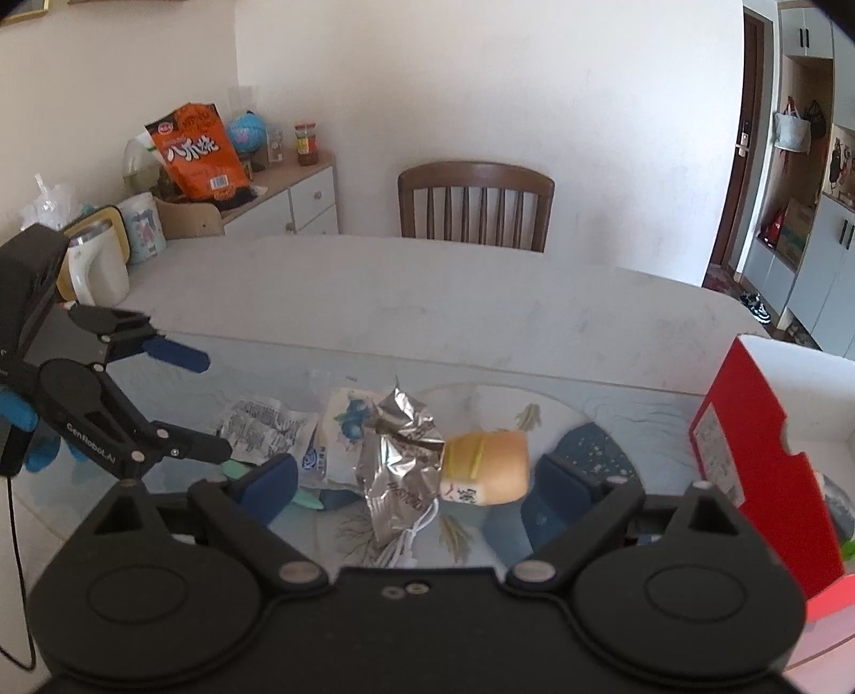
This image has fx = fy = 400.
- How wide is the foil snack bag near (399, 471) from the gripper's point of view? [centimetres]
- ~4.6 centimetres
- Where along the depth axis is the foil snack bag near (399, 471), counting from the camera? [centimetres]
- ~21.1 centimetres
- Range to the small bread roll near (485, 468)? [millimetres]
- ~236 millimetres
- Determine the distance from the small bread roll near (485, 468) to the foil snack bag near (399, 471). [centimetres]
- ~5.8 centimetres
